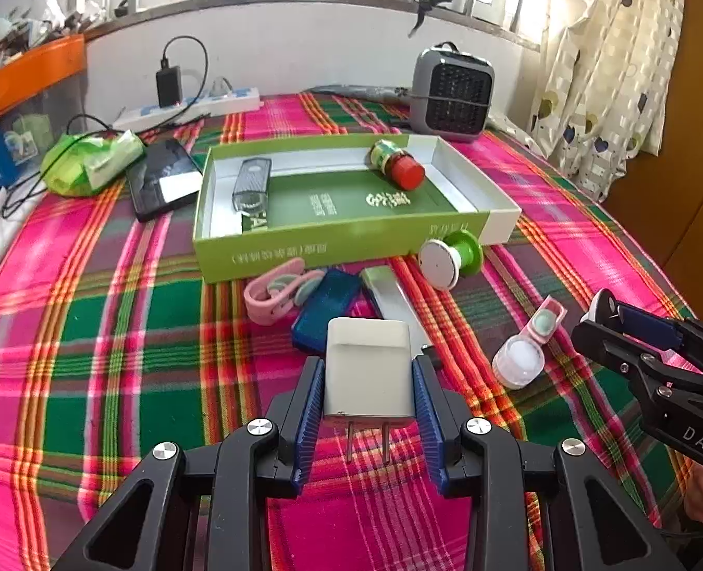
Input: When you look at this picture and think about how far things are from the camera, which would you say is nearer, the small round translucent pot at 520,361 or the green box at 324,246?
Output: The small round translucent pot
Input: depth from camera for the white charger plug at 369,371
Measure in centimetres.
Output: Approximately 11.1 centimetres
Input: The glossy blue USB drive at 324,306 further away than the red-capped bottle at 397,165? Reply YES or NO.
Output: NO
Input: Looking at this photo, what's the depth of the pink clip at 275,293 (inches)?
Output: Approximately 6.7 inches
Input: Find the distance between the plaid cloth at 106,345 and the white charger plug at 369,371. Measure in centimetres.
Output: Approximately 16.0 centimetres
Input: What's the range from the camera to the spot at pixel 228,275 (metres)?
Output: Approximately 0.188 metres
